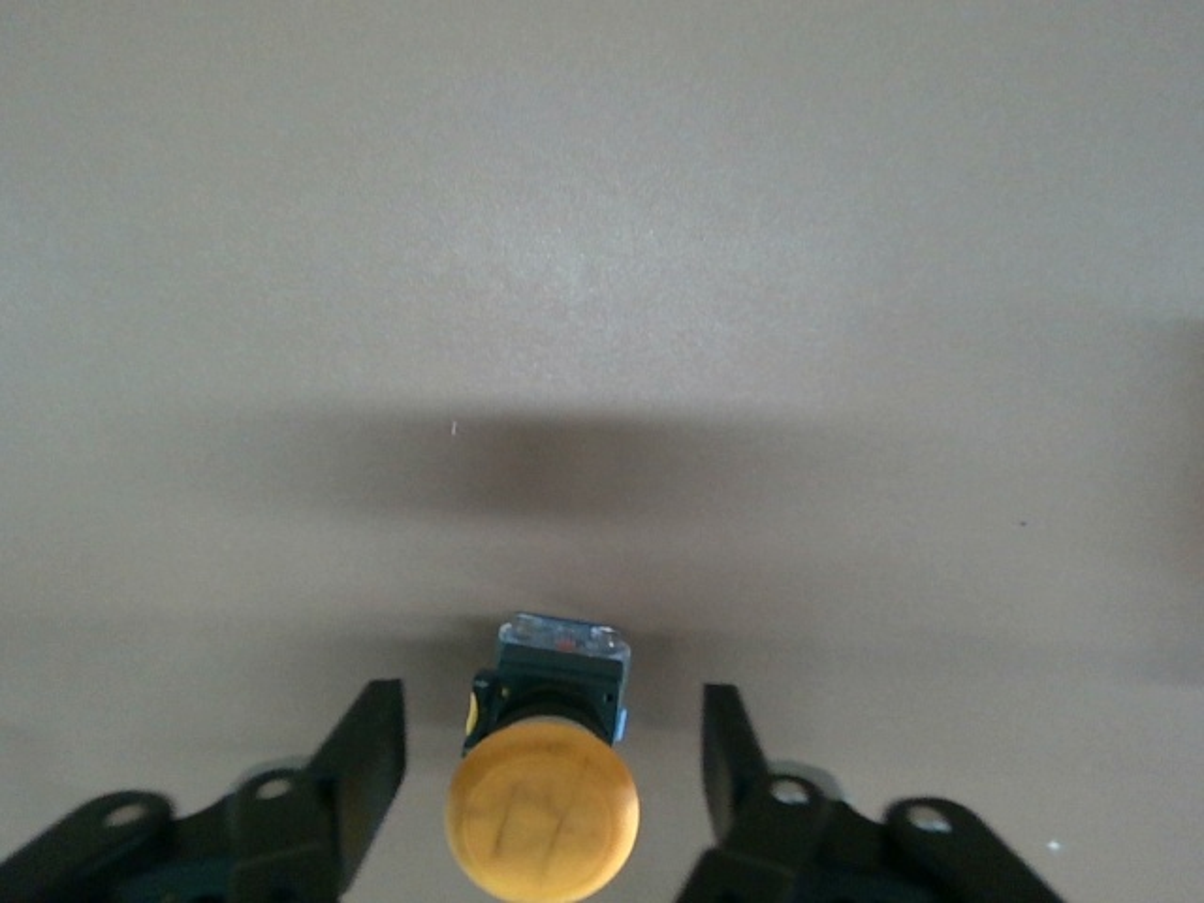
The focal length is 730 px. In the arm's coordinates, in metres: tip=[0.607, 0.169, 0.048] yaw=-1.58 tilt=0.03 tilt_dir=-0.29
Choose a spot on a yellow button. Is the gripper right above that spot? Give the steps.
Yellow button: pixel (540, 819)
Going straight down, the gripper lands at: (558, 719)
Offset right in the image ≈ -0.003 m
Offset up in the image ≈ -0.007 m
Image right, in the arm's axes = (cos(yaw), sin(yaw)) = (cos(-1.58), sin(-1.58)) = (-0.009, -1.000)
Image up, in the arm's axes = (-sin(yaw), cos(yaw)) = (1.000, -0.009)
Move = offset right × image right + offset up × image up = -0.003 × (-0.009, -1.000) + (-0.007) × (1.000, -0.009) = (-0.007, 0.003) m
Goal = tip + move = (0.607, 0.169) + (-0.007, 0.003) = (0.600, 0.172) m
Length of the move = √((-0.007)² + 0.003²) = 0.008 m
Lined up (within 0.02 m)? 0.008 < 0.02, so yes
